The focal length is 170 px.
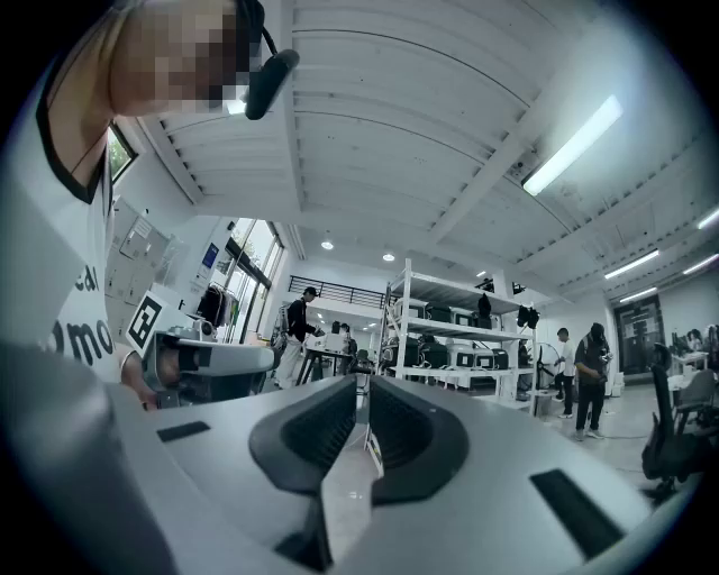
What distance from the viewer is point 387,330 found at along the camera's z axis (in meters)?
1.891

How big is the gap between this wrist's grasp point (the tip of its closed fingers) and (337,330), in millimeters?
2646

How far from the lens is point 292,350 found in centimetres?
222.5

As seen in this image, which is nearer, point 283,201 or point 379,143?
point 379,143

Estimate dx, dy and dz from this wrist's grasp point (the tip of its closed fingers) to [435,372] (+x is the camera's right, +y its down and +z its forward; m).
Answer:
(0.609, 0.616, 1.151)

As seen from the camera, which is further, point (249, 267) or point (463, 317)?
point (249, 267)

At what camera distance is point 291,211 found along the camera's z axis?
6.969ft

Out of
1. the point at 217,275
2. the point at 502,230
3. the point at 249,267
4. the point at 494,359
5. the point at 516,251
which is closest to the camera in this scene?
the point at 494,359

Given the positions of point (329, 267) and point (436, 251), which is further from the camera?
point (329, 267)

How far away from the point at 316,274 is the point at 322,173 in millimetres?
5437

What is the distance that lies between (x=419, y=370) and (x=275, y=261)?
21.372 feet

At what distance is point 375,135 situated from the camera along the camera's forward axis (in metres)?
1.220

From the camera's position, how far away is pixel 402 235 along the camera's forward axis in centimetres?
229.7

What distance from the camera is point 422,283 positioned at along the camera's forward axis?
1620 mm

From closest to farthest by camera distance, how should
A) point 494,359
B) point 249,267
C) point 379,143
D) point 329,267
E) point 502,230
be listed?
1. point 379,143
2. point 494,359
3. point 502,230
4. point 249,267
5. point 329,267

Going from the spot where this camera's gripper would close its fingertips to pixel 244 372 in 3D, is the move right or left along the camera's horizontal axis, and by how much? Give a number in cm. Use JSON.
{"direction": "left", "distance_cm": 10.2}

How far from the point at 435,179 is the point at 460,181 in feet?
0.905

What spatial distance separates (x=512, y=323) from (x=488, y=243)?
1.328 metres

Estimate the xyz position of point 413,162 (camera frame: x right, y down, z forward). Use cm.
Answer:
(51.9, -130.1, 142.2)

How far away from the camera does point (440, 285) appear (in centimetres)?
159.5

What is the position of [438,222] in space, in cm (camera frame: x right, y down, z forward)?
(104.2, -93.6, 210.7)

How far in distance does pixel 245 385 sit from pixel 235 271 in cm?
507.9

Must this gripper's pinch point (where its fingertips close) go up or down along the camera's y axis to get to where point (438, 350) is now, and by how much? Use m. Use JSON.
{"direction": "down", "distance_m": 0.520}

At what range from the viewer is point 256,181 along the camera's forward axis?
5.875 ft

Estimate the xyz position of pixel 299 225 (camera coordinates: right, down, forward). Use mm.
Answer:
(-865, -910, 2159)

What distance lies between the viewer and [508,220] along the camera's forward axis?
175.8cm

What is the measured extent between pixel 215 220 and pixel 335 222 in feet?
8.150
